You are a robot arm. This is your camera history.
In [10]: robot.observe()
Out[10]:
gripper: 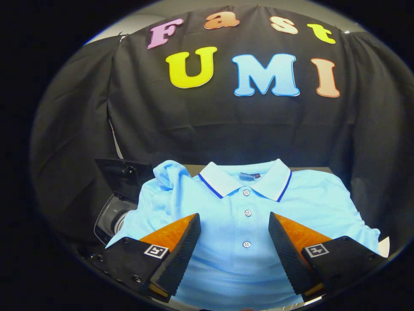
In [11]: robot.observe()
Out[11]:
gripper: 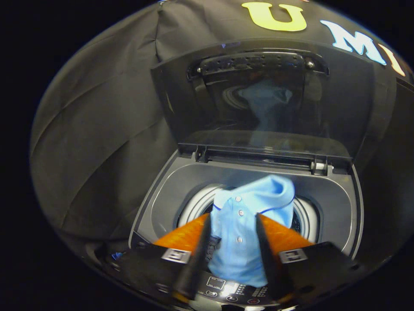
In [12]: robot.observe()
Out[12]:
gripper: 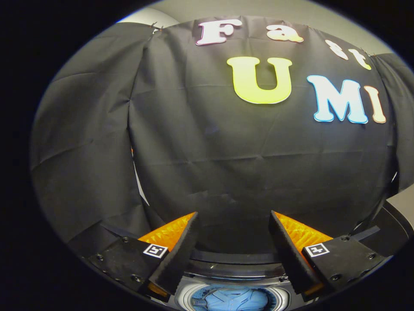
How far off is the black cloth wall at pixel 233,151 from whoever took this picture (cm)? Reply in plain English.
From the lens, the black cloth wall at pixel 233,151 is about 62.3 cm away.
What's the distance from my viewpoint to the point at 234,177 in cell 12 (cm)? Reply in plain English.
The camera is separated from the point at 234,177 in cell 12 by 63.8 cm.
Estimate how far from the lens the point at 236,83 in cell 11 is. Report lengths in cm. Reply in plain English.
From where the picture was taken, the point at 236,83 in cell 11 is about 17.3 cm away.
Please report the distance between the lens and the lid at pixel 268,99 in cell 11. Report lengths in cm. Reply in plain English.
The camera depth at the lid at pixel 268,99 in cell 11 is 17.0 cm.
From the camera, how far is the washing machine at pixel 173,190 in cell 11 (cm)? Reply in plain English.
The camera sees the washing machine at pixel 173,190 in cell 11 at a depth of 29.2 cm.
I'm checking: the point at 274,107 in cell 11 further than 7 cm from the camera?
yes
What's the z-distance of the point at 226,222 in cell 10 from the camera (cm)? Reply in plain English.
Looking through the camera, the point at 226,222 in cell 10 is about 15.2 cm away.
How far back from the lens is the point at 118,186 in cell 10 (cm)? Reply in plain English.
The point at 118,186 in cell 10 has a depth from the camera of 50.4 cm.
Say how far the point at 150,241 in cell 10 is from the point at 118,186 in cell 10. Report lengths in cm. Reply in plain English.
The segment joining the point at 150,241 in cell 10 and the point at 118,186 in cell 10 has a length of 54.0 cm.
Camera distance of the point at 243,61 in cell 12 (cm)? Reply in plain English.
The distance between the lens and the point at 243,61 in cell 12 is 55.4 cm.
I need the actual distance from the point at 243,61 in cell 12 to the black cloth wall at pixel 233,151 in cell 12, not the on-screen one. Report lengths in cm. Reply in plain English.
The 3D distance between the point at 243,61 in cell 12 and the black cloth wall at pixel 233,151 in cell 12 comes to 54.0 cm.
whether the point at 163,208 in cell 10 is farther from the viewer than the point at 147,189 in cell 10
no
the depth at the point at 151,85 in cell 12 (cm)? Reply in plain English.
The distance between the camera and the point at 151,85 in cell 12 comes out to 58.2 cm.
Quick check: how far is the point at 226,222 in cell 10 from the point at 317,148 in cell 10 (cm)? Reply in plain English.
The segment joining the point at 226,222 in cell 10 and the point at 317,148 in cell 10 has a length of 80.7 cm.
